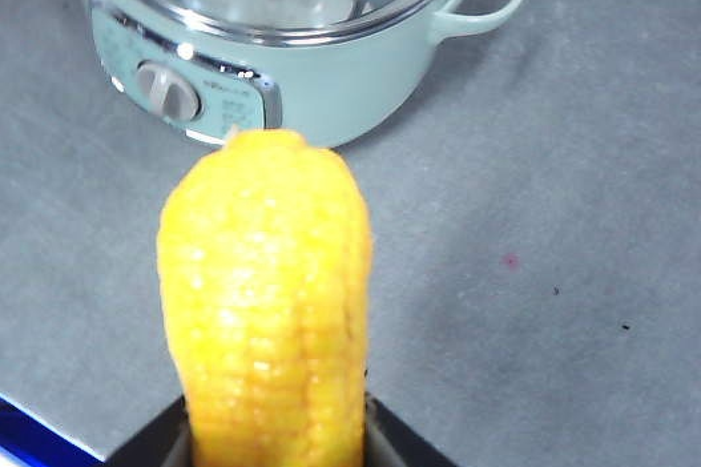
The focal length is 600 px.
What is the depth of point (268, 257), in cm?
9.7
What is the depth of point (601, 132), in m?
0.459
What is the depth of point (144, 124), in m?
0.429
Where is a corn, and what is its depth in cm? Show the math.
Pixel: (265, 363)
Opposite edges: (179, 376), (364, 370)
Apparent size = sqrt((364 - 179)^2 + (376 - 370)^2) = 185 px
Real size ≈ 3.3 cm
Distance from the camera = focal length * real size / apparent size = 600 * 3.3 / 185 = 10.7 cm
